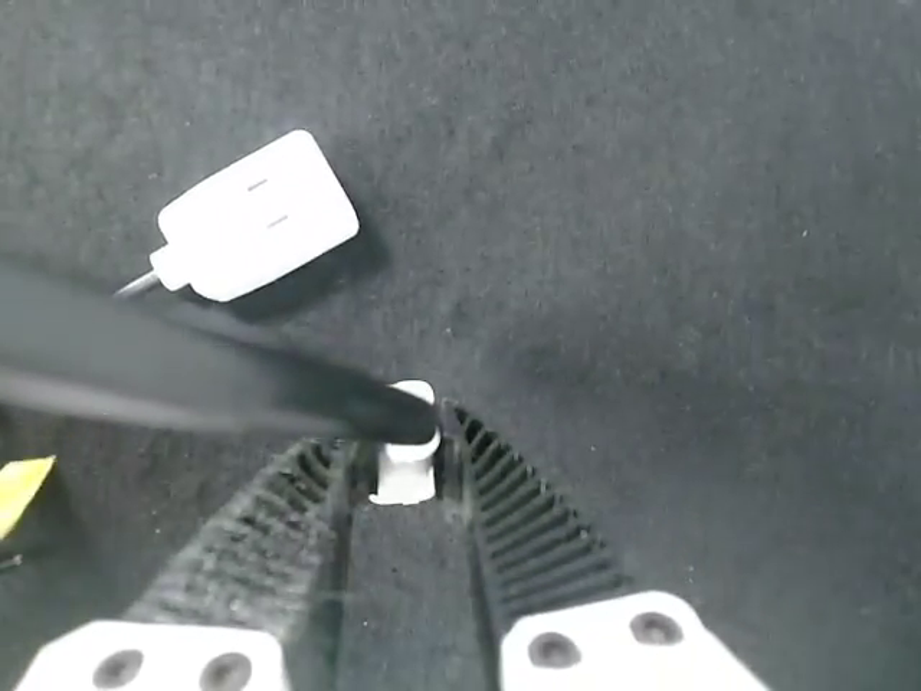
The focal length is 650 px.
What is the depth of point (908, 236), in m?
0.20
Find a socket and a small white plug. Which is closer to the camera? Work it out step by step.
Socket: at (256, 218), depth ≈ 17.4 cm
Small white plug: at (403, 458), depth ≈ 12.1 cm
Depths: 12.1 < 17.4
Closer to the camera: small white plug
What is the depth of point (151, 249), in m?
0.20
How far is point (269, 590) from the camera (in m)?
0.08
